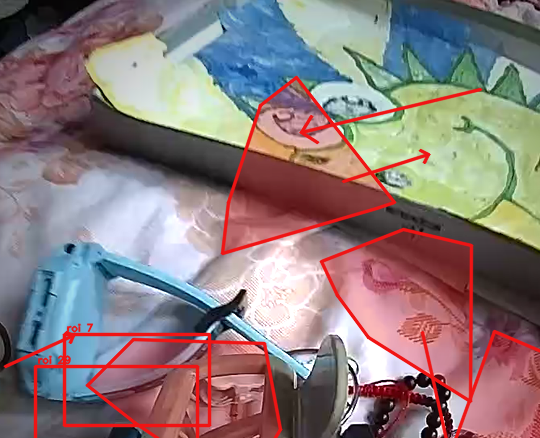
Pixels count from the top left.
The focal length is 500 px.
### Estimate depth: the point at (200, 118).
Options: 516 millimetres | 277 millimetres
277 millimetres

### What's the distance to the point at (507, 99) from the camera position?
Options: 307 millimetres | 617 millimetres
307 millimetres

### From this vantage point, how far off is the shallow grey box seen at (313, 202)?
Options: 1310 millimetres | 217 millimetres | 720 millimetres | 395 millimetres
217 millimetres

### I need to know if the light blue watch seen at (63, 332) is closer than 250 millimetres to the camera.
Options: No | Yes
Yes

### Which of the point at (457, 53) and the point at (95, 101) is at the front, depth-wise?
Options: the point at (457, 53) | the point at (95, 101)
the point at (95, 101)

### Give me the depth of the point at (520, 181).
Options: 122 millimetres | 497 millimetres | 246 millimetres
246 millimetres

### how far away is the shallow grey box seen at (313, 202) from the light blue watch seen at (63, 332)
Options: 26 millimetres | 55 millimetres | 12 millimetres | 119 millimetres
119 millimetres

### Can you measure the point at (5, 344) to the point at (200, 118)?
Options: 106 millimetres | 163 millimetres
163 millimetres

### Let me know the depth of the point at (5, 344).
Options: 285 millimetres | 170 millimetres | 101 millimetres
170 millimetres

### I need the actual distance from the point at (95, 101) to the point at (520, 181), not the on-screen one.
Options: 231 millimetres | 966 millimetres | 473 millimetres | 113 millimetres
231 millimetres

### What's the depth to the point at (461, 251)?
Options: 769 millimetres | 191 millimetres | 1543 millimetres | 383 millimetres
191 millimetres

